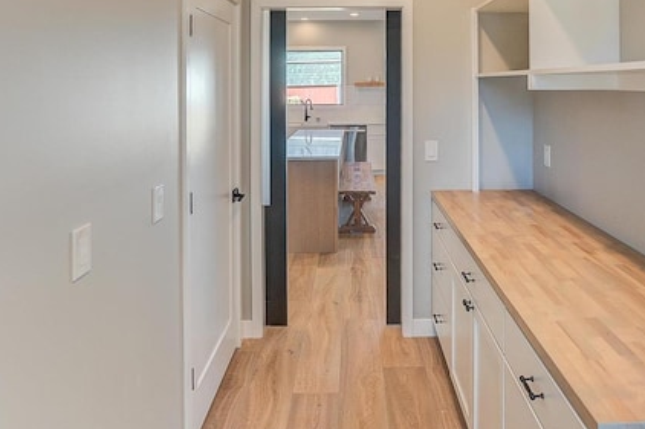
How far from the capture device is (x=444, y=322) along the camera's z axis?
3411 millimetres

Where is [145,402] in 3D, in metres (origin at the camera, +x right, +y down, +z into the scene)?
(-0.54, 0.58, 2.16)

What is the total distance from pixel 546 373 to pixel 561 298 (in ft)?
1.33

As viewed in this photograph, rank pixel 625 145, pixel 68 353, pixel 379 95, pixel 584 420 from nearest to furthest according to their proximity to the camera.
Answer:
pixel 584 420
pixel 68 353
pixel 625 145
pixel 379 95

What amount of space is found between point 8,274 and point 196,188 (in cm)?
170

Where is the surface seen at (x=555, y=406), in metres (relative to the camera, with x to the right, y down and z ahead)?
(0.49, 0.41, 1.40)

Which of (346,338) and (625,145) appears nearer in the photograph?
(625,145)

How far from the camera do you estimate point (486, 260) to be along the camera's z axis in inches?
88.7

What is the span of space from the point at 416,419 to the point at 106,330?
5.44 ft

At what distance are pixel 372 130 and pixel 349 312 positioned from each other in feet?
22.8

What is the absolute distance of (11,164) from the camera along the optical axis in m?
1.28

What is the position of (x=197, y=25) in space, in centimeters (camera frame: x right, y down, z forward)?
(-52, -80, 291)

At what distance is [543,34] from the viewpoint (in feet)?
8.54

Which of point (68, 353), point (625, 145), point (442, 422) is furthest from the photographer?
point (442, 422)

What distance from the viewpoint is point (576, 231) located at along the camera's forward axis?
273 centimetres

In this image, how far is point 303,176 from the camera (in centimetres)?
630

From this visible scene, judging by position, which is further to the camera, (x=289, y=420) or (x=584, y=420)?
(x=289, y=420)

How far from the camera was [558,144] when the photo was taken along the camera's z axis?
11.2 feet

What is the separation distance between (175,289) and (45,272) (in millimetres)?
1108

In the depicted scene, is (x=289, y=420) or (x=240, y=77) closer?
(x=289, y=420)

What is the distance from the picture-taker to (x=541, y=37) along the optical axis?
2.61 m

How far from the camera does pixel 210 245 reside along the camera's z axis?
3287mm

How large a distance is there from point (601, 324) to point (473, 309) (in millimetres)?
908
